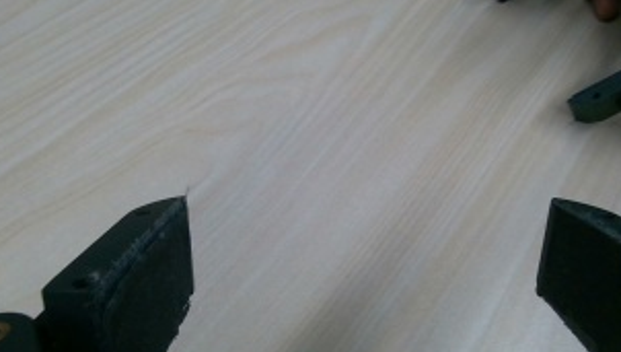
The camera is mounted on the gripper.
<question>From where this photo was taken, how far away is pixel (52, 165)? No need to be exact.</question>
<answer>19 cm</answer>
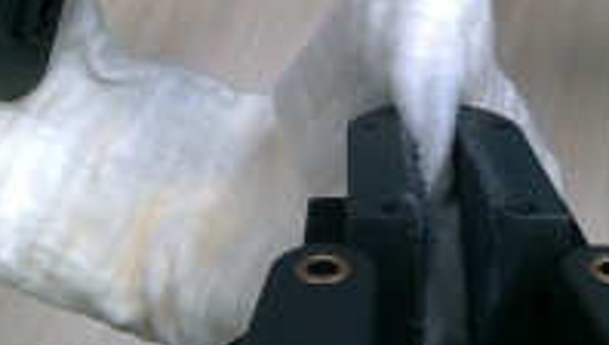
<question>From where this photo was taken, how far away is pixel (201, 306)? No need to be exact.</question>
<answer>15 cm</answer>
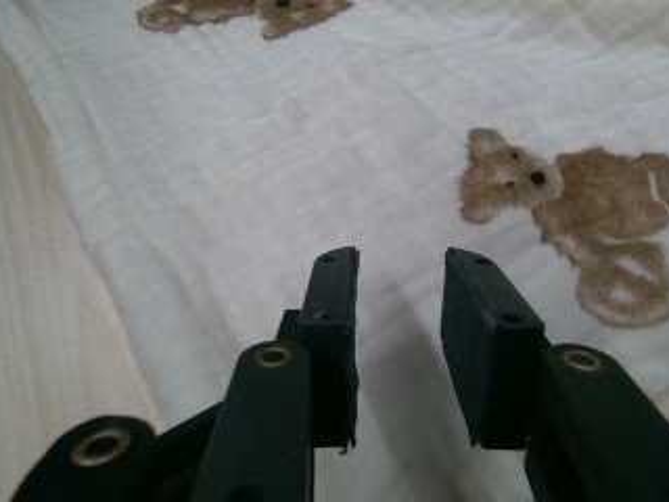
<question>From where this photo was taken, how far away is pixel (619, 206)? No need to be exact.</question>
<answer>14 cm</answer>
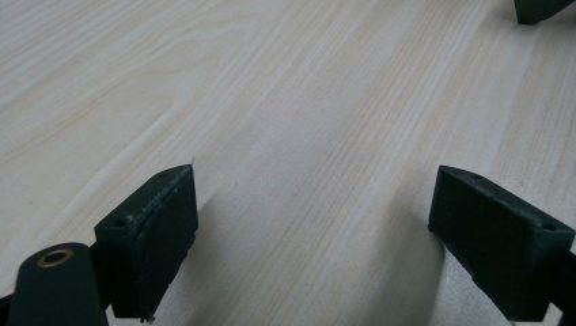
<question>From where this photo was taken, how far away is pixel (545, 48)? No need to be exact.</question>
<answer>14 cm</answer>
